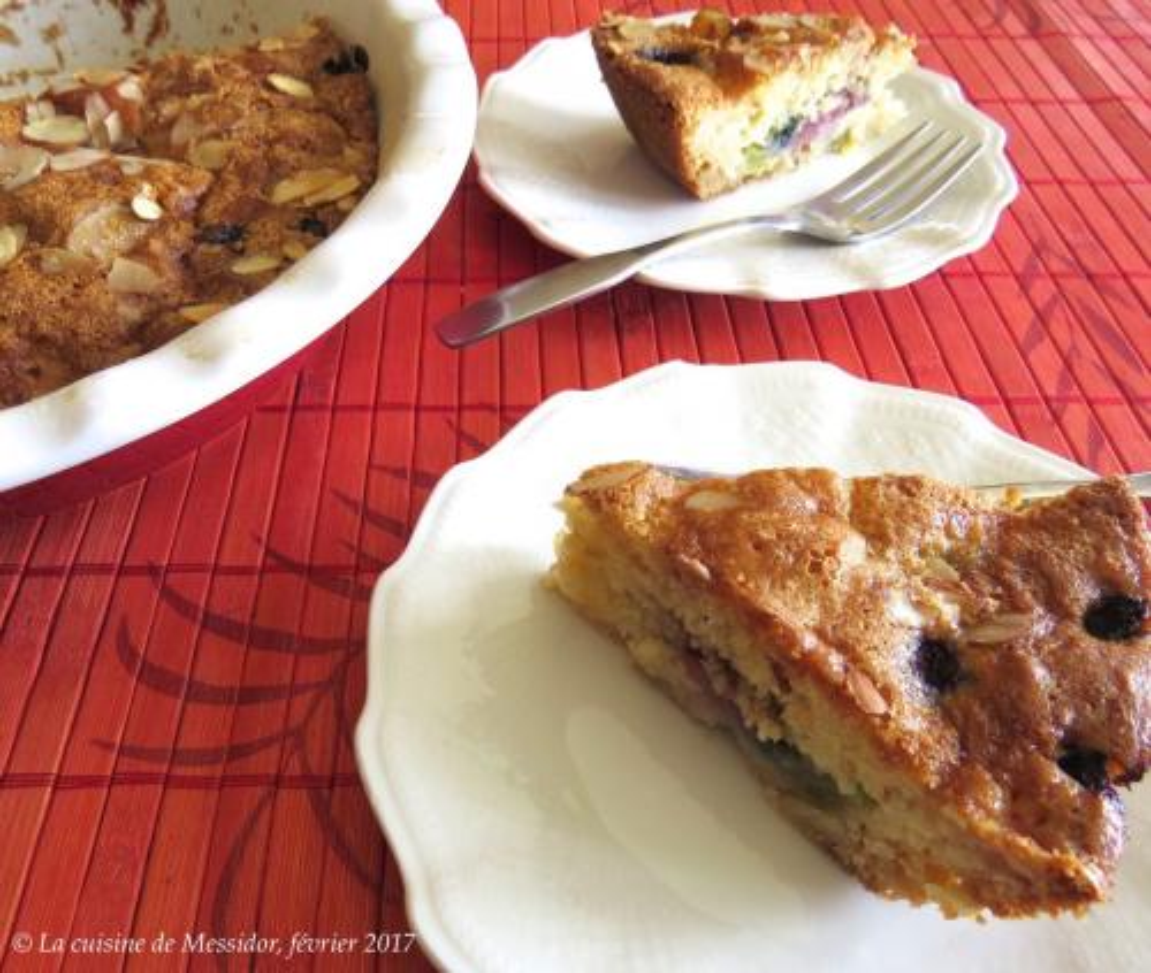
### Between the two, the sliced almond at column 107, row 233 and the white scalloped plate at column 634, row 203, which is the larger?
The white scalloped plate, by longest dimension.

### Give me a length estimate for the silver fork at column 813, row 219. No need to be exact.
Best guess, 7 in.

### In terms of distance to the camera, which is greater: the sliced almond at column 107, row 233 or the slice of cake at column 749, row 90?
The slice of cake, I'd say.

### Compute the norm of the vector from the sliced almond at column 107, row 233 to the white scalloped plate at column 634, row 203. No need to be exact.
The distance is about 6 in.

